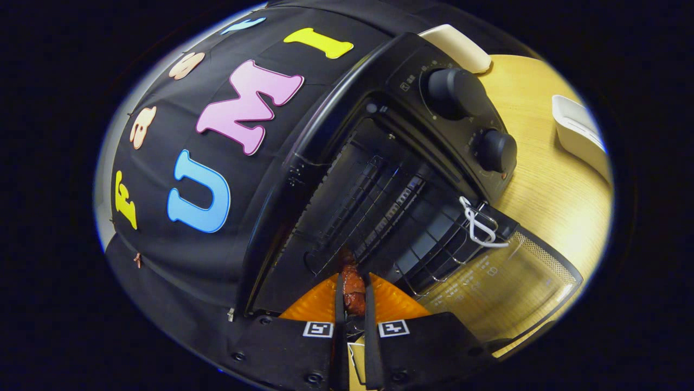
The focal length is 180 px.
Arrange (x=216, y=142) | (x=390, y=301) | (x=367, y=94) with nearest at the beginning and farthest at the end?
(x=367, y=94), (x=390, y=301), (x=216, y=142)

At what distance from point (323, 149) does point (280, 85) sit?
0.633 meters

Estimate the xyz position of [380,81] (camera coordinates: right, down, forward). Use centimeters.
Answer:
(1.2, -5.9, 5.8)

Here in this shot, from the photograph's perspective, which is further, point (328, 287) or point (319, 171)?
point (328, 287)

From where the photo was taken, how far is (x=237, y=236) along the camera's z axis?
59.1 centimetres

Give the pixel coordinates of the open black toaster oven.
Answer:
(379, 178)

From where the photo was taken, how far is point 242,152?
0.512 m

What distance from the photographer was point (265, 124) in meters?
0.500

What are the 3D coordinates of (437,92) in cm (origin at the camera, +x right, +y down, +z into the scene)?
(4.1, -6.1, 6.3)

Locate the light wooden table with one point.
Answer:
(547, 162)

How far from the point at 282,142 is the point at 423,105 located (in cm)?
57.5

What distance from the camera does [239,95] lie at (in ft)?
1.373

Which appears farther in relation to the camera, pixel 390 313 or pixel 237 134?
pixel 237 134

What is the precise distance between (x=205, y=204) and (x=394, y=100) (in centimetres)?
74.8

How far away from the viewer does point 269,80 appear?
0.428 meters

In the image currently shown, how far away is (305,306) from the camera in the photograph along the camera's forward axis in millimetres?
82

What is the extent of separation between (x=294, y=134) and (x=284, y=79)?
0.843 feet

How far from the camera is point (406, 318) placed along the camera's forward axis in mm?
68

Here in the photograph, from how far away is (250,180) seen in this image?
554mm
